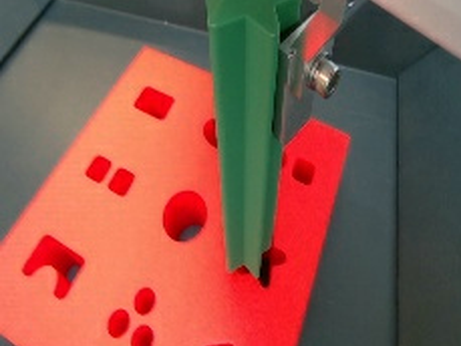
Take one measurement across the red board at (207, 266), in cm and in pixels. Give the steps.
Real size ≈ 22.8 cm
Edge pixels: (40, 191), (305, 310)
Size in pixels = √((305 − 40)² + (310 − 191)²) = 290 px
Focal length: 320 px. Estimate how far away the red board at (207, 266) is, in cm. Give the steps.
Distance = focal length × real size ÷ size in pixels = 320 × 22.8 ÷ 290 = 25.2 cm
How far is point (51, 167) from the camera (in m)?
0.33
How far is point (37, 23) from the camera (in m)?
0.43
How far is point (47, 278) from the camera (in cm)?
23.2
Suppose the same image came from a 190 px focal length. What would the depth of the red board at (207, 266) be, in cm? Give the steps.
Distance = focal length × real size ÷ size in pixels = 190 × 22.8 ÷ 290 = 14.9 cm
